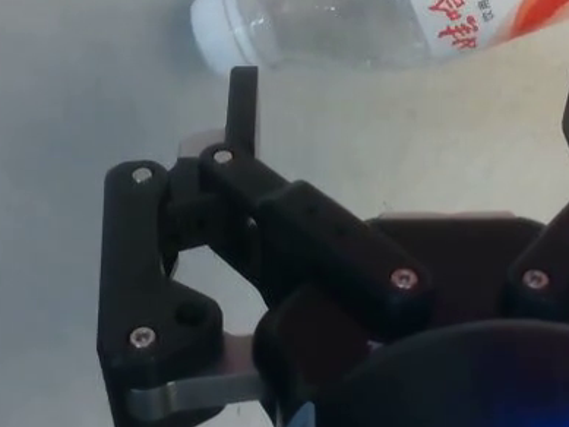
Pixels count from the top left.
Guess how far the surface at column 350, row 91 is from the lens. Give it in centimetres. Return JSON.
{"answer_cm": 35.8}
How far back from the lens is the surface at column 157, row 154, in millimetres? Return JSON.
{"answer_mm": 379}
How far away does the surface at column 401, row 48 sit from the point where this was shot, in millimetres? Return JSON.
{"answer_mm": 281}
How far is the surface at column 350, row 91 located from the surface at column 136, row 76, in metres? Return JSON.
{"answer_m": 0.085}
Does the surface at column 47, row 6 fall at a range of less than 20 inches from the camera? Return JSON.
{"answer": true}
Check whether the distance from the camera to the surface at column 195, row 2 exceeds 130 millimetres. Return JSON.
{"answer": true}
